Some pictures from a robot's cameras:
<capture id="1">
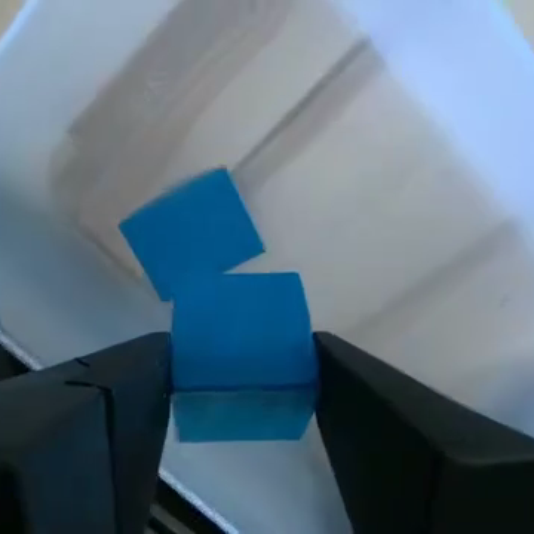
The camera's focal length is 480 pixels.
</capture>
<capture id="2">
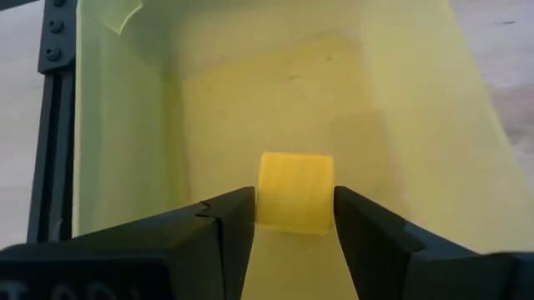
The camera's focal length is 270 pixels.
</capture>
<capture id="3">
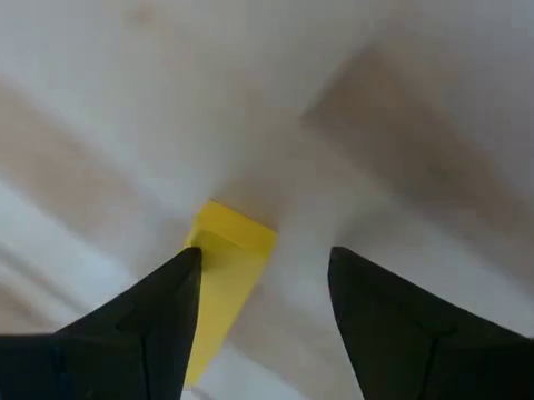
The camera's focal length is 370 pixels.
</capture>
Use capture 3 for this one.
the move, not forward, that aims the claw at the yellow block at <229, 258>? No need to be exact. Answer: left 1 cm, up 0 cm
